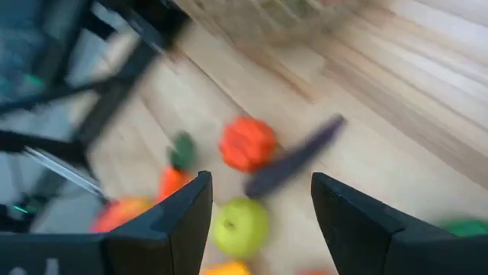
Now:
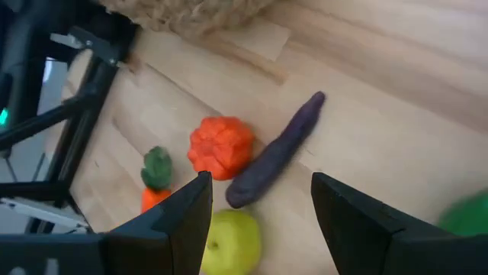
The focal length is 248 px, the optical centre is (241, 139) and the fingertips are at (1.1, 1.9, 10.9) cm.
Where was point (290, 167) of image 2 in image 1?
[302, 171]
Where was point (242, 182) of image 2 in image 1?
[259, 177]
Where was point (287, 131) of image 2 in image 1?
[306, 142]
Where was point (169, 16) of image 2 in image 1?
[233, 27]
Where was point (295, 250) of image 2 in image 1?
[297, 243]
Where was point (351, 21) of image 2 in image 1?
[381, 65]
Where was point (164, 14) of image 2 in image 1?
[230, 26]
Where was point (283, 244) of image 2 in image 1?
[287, 236]
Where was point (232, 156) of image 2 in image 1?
[256, 152]
